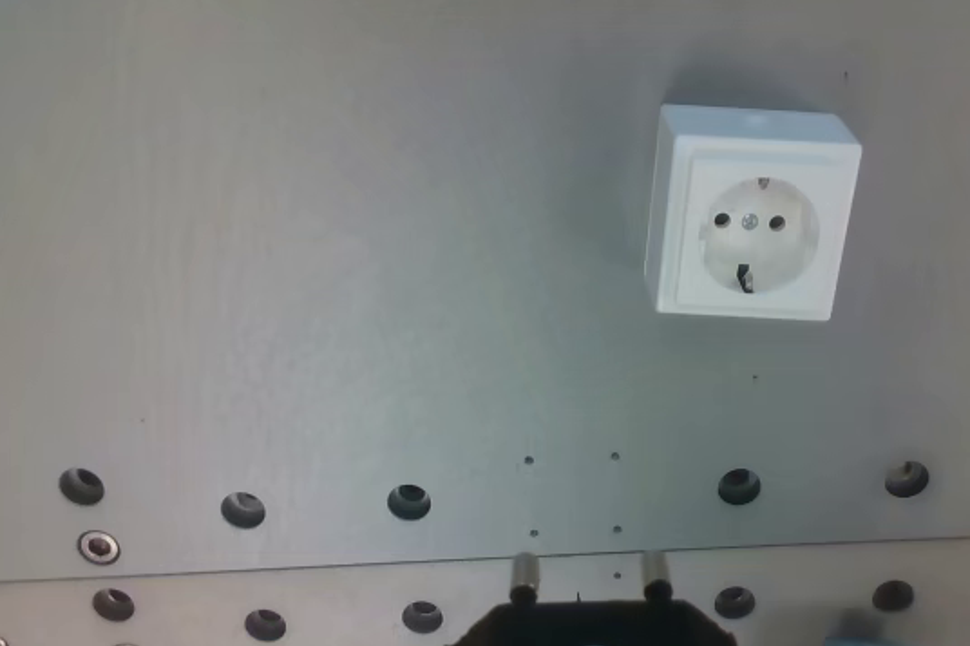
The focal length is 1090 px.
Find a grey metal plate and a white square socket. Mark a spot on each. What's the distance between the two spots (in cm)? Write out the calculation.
Grey metal plate: pixel (317, 241), depth: about 40.7 cm
White square socket: pixel (751, 183), depth: about 35.3 cm
Offset in the image plane: about 15.3 cm
Depth offset = 40.7 - 35.3 = 5.4 cm
Straight-line distance = sqrt(offset in the image plane^2 + depth offset^2) = sqrt(15.3^2 + 5.4^2) = 16.2 cm
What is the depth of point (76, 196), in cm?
39.9
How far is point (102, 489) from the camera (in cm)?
45.4
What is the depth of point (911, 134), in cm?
39.1
